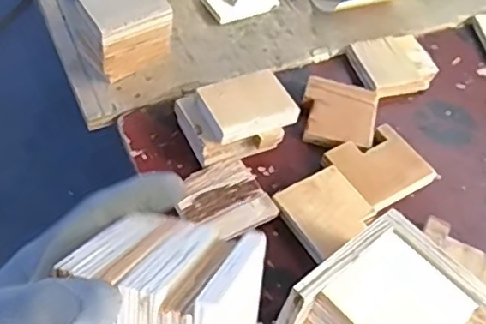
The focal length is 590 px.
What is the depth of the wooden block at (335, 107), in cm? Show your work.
Edge pixels: (303, 102), (378, 102)
Real span ≈ 8.9 cm
Span in pixels = 378 − 303 = 75 px
Distance = focal length × real span ÷ span in pixels = 590 × 8.9 ÷ 75 = 70.0 cm
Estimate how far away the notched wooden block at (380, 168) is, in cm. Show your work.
Edge pixels: (323, 159), (438, 176)
Real span ≈ 12.8 cm
Span in pixels = √((438 − 323)² + (176 − 159)²) = 116 px
Distance = focal length × real span ÷ span in pixels = 590 × 12.8 ÷ 116 = 65.1 cm
